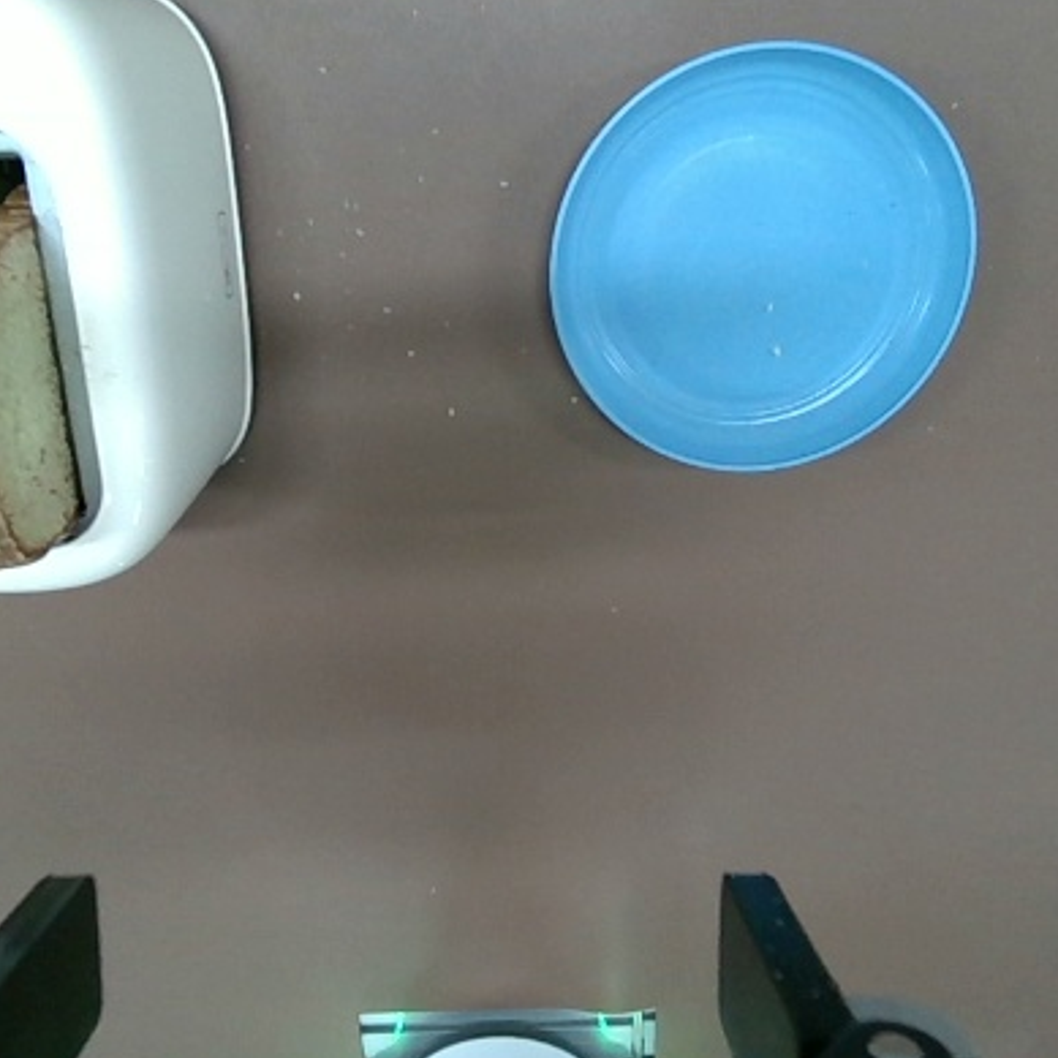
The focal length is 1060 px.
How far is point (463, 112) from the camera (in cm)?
48.8
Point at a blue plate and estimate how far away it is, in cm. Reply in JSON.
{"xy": [762, 262], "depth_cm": 50.9}
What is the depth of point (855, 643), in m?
0.590
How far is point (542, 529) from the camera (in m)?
0.566
